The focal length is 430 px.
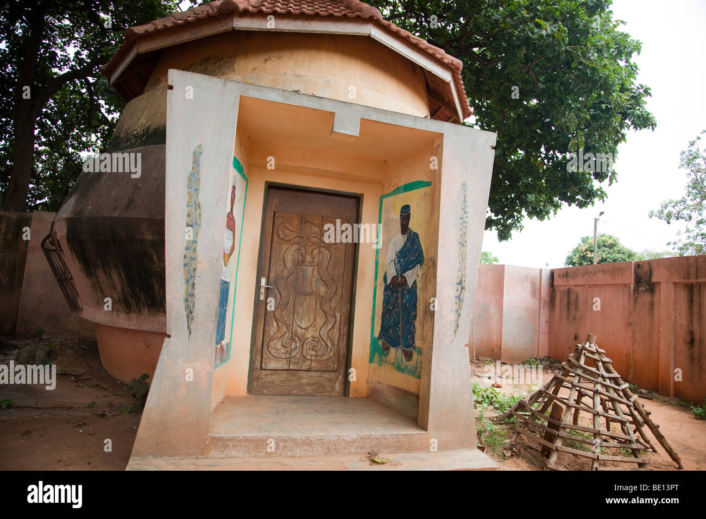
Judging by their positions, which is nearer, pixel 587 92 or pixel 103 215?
pixel 103 215

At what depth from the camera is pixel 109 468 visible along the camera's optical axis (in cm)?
391

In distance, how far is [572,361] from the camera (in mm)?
5273

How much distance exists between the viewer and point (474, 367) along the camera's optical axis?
10.5m

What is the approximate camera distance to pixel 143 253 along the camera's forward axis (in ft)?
17.2

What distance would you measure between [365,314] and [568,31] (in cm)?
795

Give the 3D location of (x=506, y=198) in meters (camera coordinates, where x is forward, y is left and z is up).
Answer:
(11.71, -4.16, 1.64)

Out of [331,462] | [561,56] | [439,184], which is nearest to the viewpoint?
[331,462]

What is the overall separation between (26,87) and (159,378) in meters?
10.8

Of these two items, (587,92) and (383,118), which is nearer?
(383,118)

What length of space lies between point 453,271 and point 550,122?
300 inches

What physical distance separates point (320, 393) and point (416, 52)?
4508mm

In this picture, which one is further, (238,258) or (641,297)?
(641,297)

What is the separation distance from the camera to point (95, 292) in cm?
588

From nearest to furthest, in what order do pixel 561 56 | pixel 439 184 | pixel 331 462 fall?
pixel 331 462
pixel 439 184
pixel 561 56

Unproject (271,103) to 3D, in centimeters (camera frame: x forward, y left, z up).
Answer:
(416, 78, 150)

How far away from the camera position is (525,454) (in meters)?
5.07

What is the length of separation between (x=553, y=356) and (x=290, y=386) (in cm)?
876

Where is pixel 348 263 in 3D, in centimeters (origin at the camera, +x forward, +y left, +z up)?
(581, 5, -5)

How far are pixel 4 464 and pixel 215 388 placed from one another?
1.88 metres

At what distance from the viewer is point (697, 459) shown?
18.0ft

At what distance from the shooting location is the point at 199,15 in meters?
4.82

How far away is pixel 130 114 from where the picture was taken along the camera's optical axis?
6.27 m
